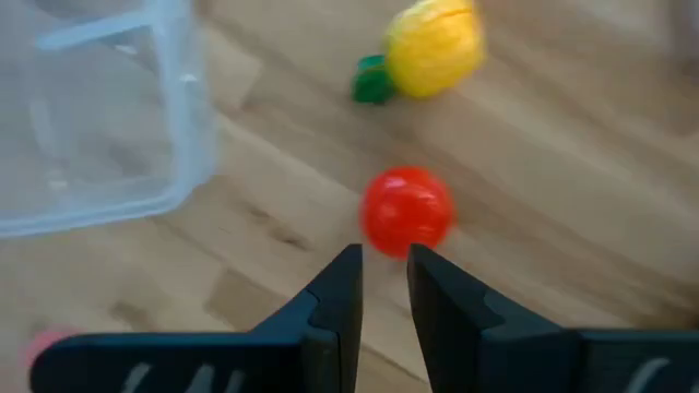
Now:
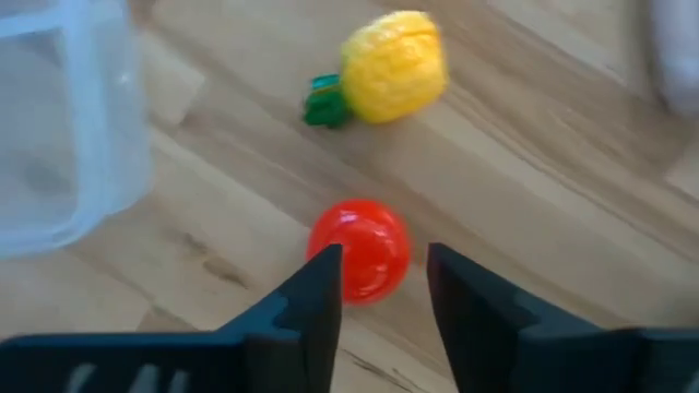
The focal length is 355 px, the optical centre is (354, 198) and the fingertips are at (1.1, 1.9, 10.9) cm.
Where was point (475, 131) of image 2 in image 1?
[511, 100]
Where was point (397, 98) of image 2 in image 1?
[438, 73]
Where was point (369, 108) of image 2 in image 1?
[413, 83]
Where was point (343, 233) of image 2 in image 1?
[391, 198]
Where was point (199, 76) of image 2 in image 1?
[256, 64]
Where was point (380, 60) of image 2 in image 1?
[423, 39]
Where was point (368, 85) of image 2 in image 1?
[412, 62]
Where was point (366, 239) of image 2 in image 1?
[412, 203]
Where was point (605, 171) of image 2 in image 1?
[633, 133]
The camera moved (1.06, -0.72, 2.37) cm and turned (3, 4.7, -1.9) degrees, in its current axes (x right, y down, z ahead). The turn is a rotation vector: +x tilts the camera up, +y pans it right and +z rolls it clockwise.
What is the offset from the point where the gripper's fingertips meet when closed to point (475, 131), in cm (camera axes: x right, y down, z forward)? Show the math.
Match in image 1: (511, 100)
Lens distortion: small
Corrected for the turn = (511, 100) rotated by (-3, -4.7, 1.9) degrees = (478, 127)
Parallax in y = 127 - 131 = -4 px, too small to triangulate
Estimated depth ≈ 20.8 cm
Right of the camera = (x - centre x) * depth / focal length = (475 - 354) * 20.8 / 355 = 7.1 cm
Down from the camera = (y - centre y) * depth / focal length = (131 - 198) * 20.8 / 355 = -3.9 cm
From the fingertips = (right, down, depth) - fingertips = (7.1, -3.9, 20.8) - (1.1, 1.9, 10.9) = (6.0, -5.8, 9.9) cm
Between the fingers? no
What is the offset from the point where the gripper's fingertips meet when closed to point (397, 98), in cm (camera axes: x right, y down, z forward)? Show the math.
Match in image 1: (438, 73)
Lens distortion: small, but the point shifts too little to triangulate reliably
Estimated depth ≈ 16.9 cm
Right of the camera = (x - centre x) * depth / focal length = (397 - 354) * 16.9 / 355 = 2.0 cm
Down from the camera = (y - centre y) * depth / focal length = (98 - 198) * 16.9 / 355 = -4.8 cm
From the fingertips = (right, down, depth) - fingertips = (2.0, -4.8, 16.9) - (1.1, 1.9, 10.9) = (0.9, -6.7, 6.0) cm
Between the fingers? no
